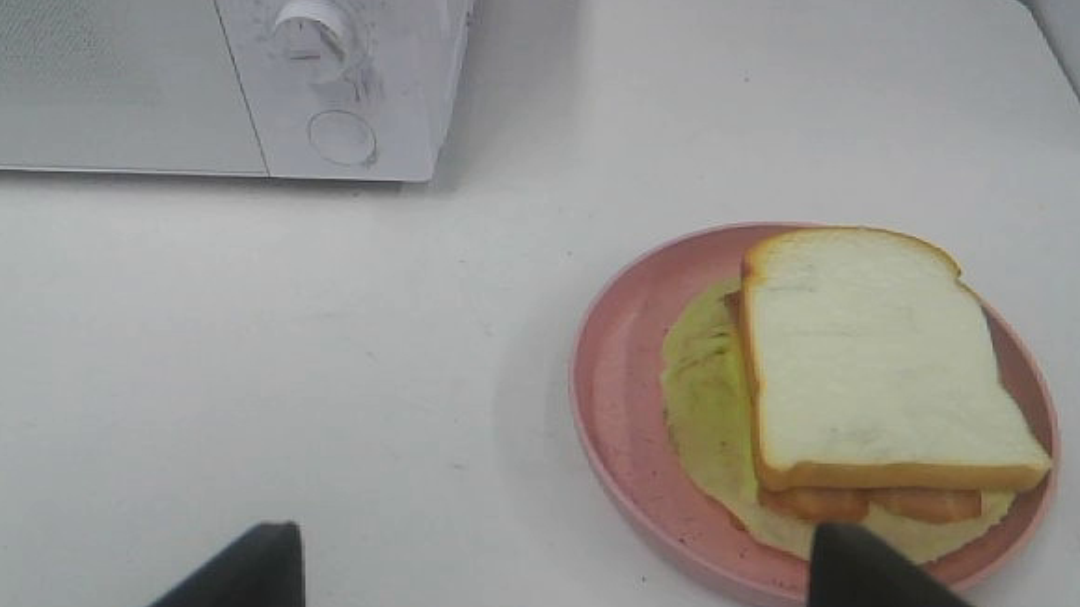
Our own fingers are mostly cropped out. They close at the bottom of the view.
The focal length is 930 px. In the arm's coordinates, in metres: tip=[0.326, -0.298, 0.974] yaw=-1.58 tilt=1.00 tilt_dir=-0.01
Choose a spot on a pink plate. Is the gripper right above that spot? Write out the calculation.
Pink plate: pixel (606, 403)
Spot straight below the gripper: below the image
Gap right in the image ≈ 0.030 m
Gap up in the image ≈ 0.193 m
Image right, in the arm's axes = (cos(yaw), sin(yaw)) = (cos(-1.58), sin(-1.58)) = (-0.009, -1.000)
Image up, in the arm's axes = (-sin(yaw), cos(yaw)) = (1.000, -0.009)
Move = gap right * image right + gap up * image up = 0.030 * (-0.009, -1.000) + 0.193 * (1.000, -0.009) = (0.193, -0.032) m
Target = tip + move = (0.326, -0.298) + (0.193, -0.032) = (0.519, -0.330) m
Distance to move = sqrt(0.193^2 + (-0.032)^2) = 0.196 m
Lined up (within 0.02 m)? 0.196 >= 0.02, so no
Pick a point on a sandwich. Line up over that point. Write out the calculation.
Sandwich: pixel (885, 373)
Spot straight below the gripper: below the image
Gap right in the image ≈ 0.140 m
Gap up in the image ≈ 0.172 m
Image right, in the arm's axes = (cos(yaw), sin(yaw)) = (cos(-1.58), sin(-1.58)) = (-0.009, -1.000)
Image up, in the arm's axes = (-sin(yaw), cos(yaw)) = (1.000, -0.009)
Move = gap right * image right + gap up * image up = 0.140 * (-0.009, -1.000) + 0.172 * (1.000, -0.009) = (0.171, -0.142) m
Target = tip + move = (0.326, -0.298) + (0.171, -0.142) = (0.497, -0.440) m
Distance to move = sqrt(0.171^2 + (-0.142)^2) = 0.222 m
Lined up before the move (within 0.02 m)? 0.222 >= 0.02, so no
